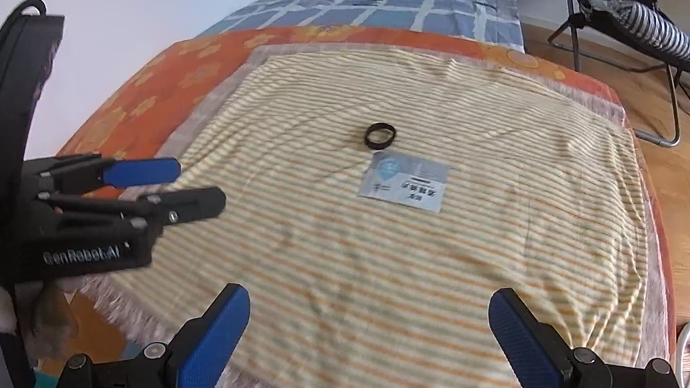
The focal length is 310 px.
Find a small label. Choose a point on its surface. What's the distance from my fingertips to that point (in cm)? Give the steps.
Where the fingertips would meet: pixel (369, 284), depth ~ 12.9 cm
Small label: pixel (402, 178), depth ~ 30.3 cm
Forward = object depth - fingertip depth = 30.3 - 12.9 = 17.4 cm
Right of the fingertips ~ 3.3 cm
Down from the fingertips ~ -5.6 cm
Distance = sqrt(forward**2 + right**2 + down**2) = sqrt(17.4**2 + 3.3**2 + (-5.6)**2) = 18.6 cm
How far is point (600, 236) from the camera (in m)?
0.25
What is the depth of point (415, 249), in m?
0.26
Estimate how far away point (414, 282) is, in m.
0.24
